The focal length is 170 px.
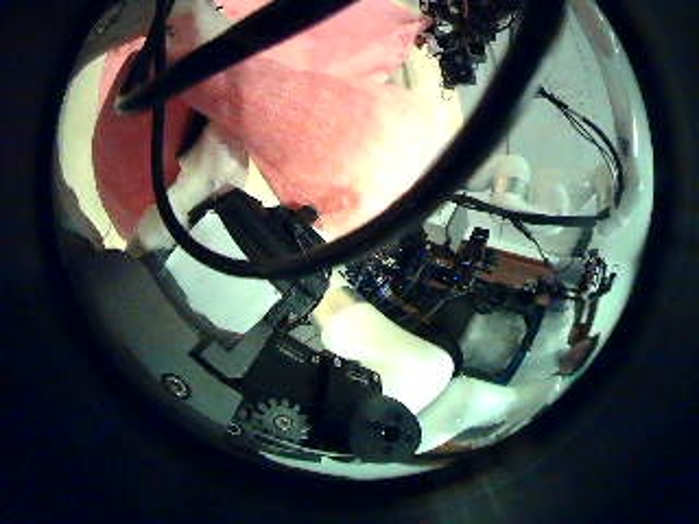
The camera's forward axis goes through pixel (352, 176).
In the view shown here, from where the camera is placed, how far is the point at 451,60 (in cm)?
22.5

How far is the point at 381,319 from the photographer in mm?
183

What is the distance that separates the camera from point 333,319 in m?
0.181

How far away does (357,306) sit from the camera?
7.70 inches

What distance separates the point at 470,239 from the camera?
270 mm

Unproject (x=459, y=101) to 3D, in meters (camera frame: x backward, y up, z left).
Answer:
(-0.577, 0.316, -0.451)

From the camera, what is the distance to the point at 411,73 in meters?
0.388

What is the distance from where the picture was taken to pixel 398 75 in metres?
0.358

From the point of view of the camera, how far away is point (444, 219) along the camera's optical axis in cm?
110.3

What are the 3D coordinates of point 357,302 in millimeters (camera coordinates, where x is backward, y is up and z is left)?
(-203, -182, -7)

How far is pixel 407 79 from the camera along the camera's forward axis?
377 mm
